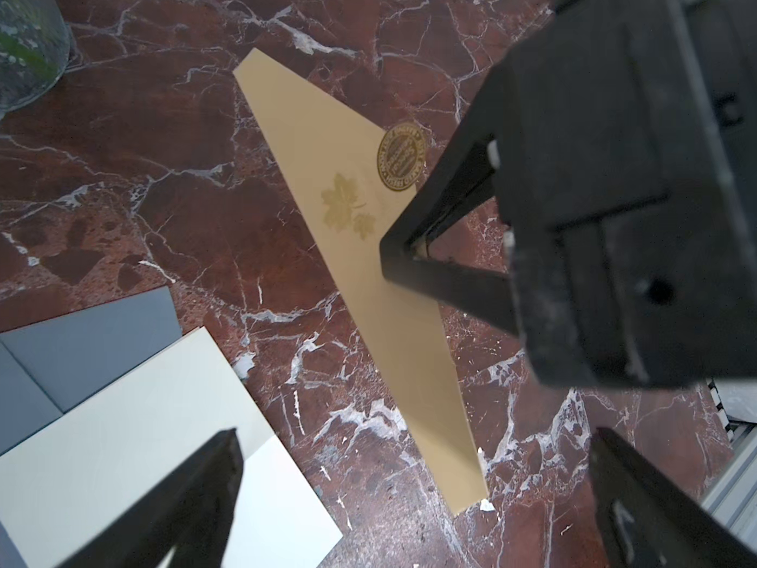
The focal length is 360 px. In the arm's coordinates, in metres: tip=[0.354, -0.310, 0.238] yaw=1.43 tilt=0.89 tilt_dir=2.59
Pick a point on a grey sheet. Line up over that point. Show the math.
Grey sheet: at (65, 346)
Spot straight below the gripper: (287, 397)
Offset right in the picture: about -0.144 m
Offset up in the picture: about 0.032 m
Picture right, in the arm's axes = (cos(yaw), sin(yaw)) = (cos(1.43), sin(1.43)) = (0.140, 0.990)
Picture up, in the arm's axes = (-sin(yaw), cos(yaw)) = (-0.990, 0.140)
Move = offset right * picture right + offset up * picture up = -0.144 * (0.140, 0.990) + 0.032 * (-0.990, 0.140) = (-0.052, -0.138) m
Goal = tip + move = (0.354, -0.310) + (-0.052, -0.138) = (0.302, -0.448) m
Length of the move = sqrt((-0.052)^2 + (-0.138)^2) = 0.147 m
Lined up already (within 0.02 m)? 0.147 >= 0.02, so no
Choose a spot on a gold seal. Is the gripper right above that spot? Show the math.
Gold seal: at (403, 157)
Spot straight below the gripper: (287, 397)
Offset right in the picture: about 0.006 m
Offset up in the picture: about 0.095 m
Picture right, in the arm's axes = (cos(yaw), sin(yaw)) = (cos(1.43), sin(1.43)) = (0.140, 0.990)
Picture up, in the arm's axes = (-sin(yaw), cos(yaw)) = (-0.990, 0.140)
Move = offset right * picture right + offset up * picture up = 0.006 * (0.140, 0.990) + 0.095 * (-0.990, 0.140) = (-0.093, 0.019) m
Goal = tip + move = (0.354, -0.310) + (-0.093, 0.019) = (0.261, -0.291) m
Length of the move = sqrt((-0.093)^2 + 0.019^2) = 0.095 m
Lined up (within 0.02 m)? 0.095 >= 0.02, so no
